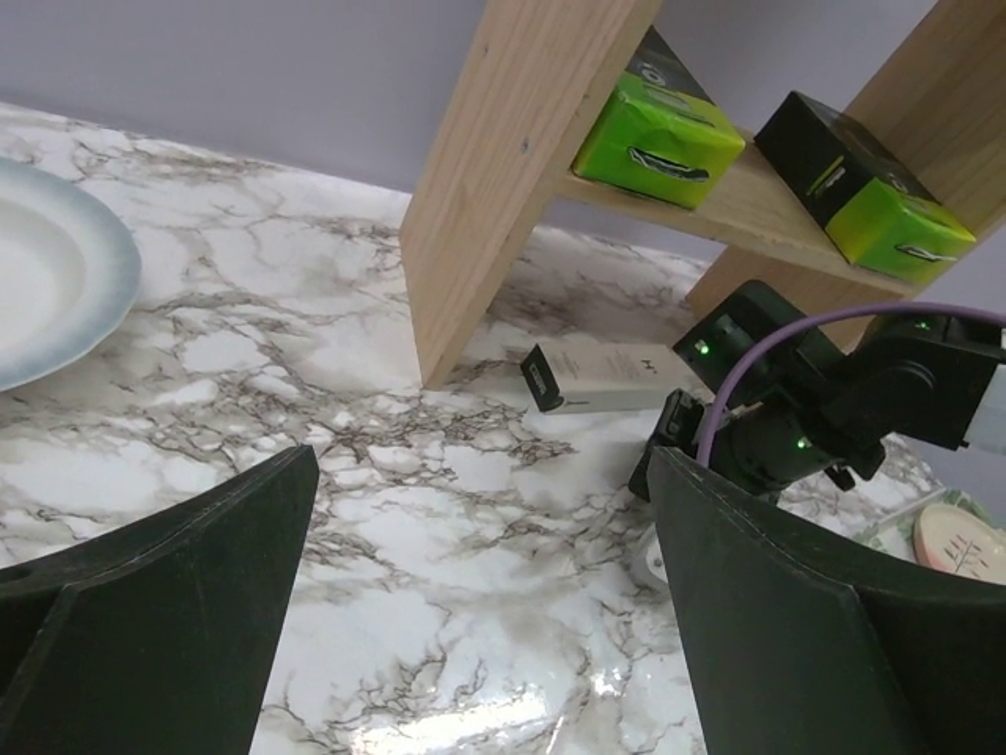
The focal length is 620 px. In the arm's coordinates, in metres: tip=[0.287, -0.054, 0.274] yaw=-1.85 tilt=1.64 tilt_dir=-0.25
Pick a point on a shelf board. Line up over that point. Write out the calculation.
Shelf board: at (752, 213)
Going straight down, the gripper lands at: (291, 738)
Error right in the image ≈ 0.226 m
Error up in the image ≈ 0.328 m
Image right, in the arm's axes = (cos(yaw), sin(yaw)) = (cos(-1.85), sin(-1.85)) = (-0.276, -0.961)
Image up, in the arm's axes = (-sin(yaw), cos(yaw)) = (0.961, -0.276)
Move = error right · image right + error up · image up = 0.226 · (-0.276, -0.961) + 0.328 · (0.961, -0.276) = (0.253, -0.308) m
Goal = tip + move = (0.287, -0.054) + (0.253, -0.308) = (0.540, -0.362) m
Length of the move = √(0.253² + (-0.308)²) = 0.399 m
Lined up before moving (within 0.02 m)? 0.399 ≥ 0.02, so no
